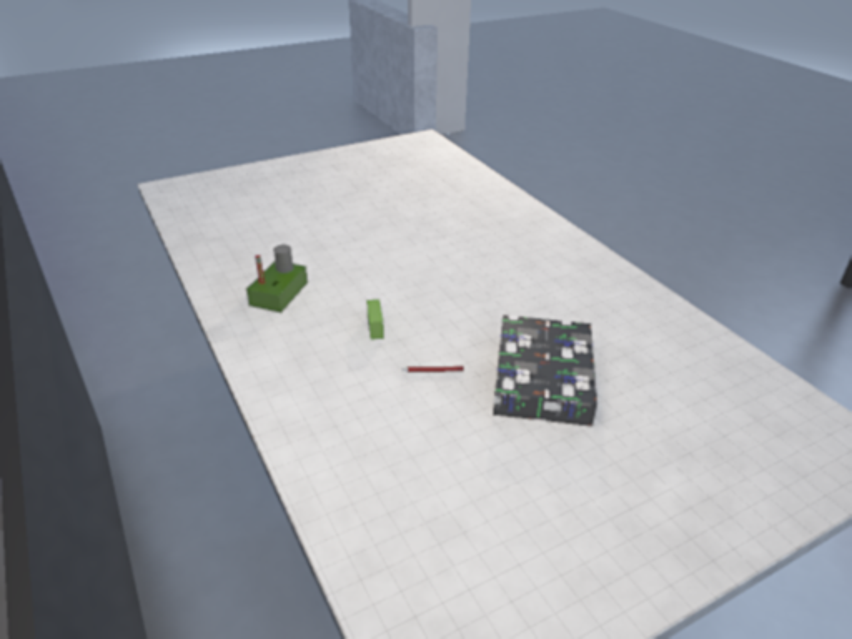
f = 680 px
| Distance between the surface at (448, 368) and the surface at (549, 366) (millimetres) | 157 |
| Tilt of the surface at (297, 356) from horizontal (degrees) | 0 |
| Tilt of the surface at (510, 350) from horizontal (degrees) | 0 |
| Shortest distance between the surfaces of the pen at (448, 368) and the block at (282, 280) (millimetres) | 260 |
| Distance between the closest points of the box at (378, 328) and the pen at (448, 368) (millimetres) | 87 |
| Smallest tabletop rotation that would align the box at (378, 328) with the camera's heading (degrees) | 9 |
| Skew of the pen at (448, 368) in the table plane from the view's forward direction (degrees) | 87 |
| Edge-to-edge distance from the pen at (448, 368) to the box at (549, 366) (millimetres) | 51 |
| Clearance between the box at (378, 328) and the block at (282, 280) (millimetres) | 144 |
